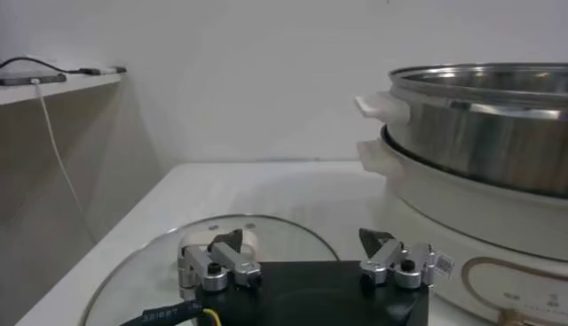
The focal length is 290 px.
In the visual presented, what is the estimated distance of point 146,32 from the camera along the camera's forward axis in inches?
23.20

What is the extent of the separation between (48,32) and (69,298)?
0.561 m

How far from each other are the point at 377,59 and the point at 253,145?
12.67 inches

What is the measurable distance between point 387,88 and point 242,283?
55.8 centimetres

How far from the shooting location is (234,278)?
160 millimetres

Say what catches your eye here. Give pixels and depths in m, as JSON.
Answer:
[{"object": "steamer", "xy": [484, 134], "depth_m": 0.225}]

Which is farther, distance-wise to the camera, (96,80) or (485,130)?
(96,80)

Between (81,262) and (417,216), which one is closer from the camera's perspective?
(417,216)

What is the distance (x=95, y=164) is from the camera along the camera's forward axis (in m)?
0.703

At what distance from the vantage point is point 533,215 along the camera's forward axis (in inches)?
8.79

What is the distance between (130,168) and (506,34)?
33.82 inches

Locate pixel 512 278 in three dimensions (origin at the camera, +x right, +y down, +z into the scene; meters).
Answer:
(0.192, 0.096, 0.246)

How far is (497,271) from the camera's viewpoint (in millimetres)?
251

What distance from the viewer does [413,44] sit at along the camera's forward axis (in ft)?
1.882

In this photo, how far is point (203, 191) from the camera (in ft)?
1.816

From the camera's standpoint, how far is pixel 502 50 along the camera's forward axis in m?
0.569

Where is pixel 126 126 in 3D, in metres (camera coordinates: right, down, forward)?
(-0.369, -0.091, 0.666)

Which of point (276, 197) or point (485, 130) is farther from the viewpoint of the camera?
point (276, 197)
